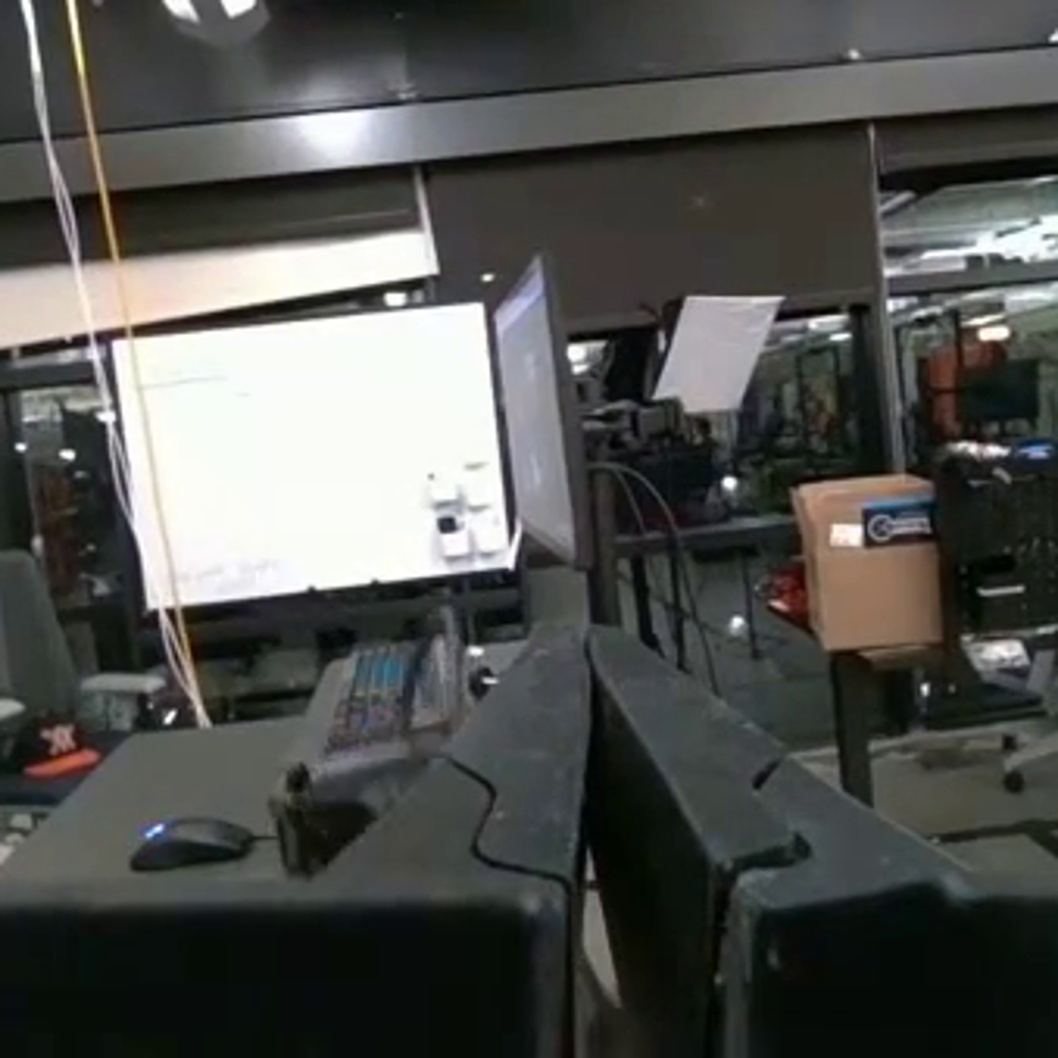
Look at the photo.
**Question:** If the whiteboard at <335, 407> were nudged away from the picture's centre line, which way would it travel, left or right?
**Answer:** Left.

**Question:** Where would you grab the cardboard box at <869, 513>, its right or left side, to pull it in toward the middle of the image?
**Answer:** Left.

